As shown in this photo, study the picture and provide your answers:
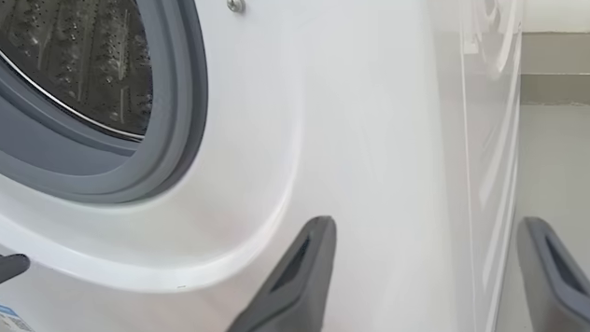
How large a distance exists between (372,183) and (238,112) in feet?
0.305

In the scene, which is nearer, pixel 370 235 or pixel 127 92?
pixel 370 235

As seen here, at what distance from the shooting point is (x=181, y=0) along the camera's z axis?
0.863 ft

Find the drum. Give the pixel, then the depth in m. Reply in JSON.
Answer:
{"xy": [49, 8], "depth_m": 0.659}

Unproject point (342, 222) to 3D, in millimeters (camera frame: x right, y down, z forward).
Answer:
(27, 34, 274)

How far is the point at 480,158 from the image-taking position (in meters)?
0.308

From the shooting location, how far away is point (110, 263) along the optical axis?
46.2cm

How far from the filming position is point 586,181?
711 mm

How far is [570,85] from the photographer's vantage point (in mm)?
908

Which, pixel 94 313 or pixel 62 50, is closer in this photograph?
pixel 94 313

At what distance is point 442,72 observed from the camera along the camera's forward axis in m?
0.202

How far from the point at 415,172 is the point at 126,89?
538mm

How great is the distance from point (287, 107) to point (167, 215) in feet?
0.553

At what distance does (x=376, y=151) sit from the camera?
231mm

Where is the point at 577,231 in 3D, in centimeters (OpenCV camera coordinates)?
(42.9, 10.0, 62.5)

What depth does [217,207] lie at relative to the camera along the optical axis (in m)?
0.350

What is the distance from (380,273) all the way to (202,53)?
0.166 meters

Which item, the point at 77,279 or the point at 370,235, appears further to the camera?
the point at 77,279
